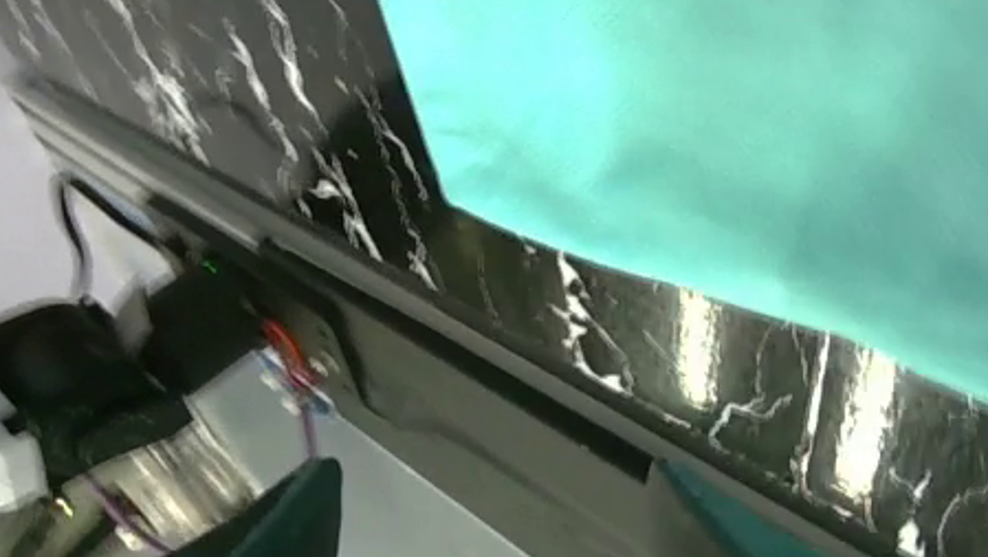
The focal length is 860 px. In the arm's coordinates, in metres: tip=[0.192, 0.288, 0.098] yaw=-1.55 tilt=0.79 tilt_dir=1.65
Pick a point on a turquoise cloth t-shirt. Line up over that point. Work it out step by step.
Turquoise cloth t-shirt: at (857, 82)
Spot straight below the gripper: (728, 271)
Gap right in the picture ≈ 0.010 m
Gap up in the picture ≈ 0.047 m
Picture right, in the arm's axes = (cos(yaw), sin(yaw)) = (cos(-1.55), sin(-1.55)) = (0.021, -1.000)
Picture up, in the arm's axes = (-sin(yaw), cos(yaw)) = (1.000, 0.021)
Move = gap right × picture right + gap up × picture up = 0.010 × (0.021, -1.000) + 0.047 × (1.000, 0.021) = (0.047, -0.009) m
New position = tip + move = (0.192, 0.288) + (0.047, -0.009) = (0.239, 0.279) m
Length of the move = √(0.047² + (-0.009)²) = 0.048 m
Lined up already (within 0.02 m)? 0.048 ≥ 0.02, so no
